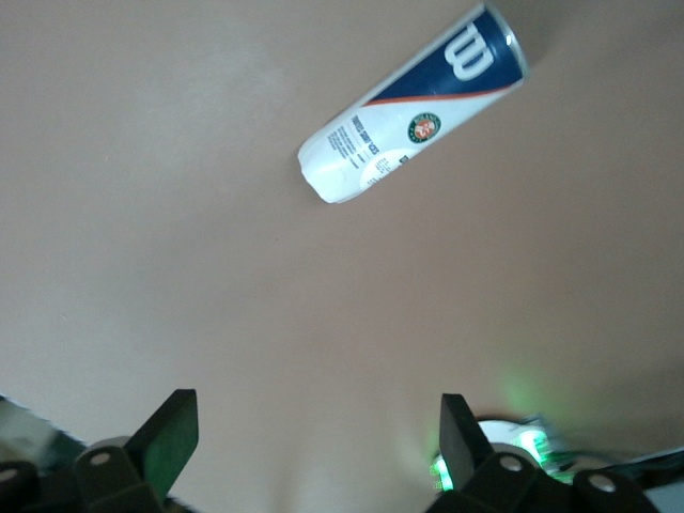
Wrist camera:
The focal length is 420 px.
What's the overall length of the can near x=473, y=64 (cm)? 20.6 centimeters
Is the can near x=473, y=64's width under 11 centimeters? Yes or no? Yes
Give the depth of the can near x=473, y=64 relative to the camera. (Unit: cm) 32.8 centimeters
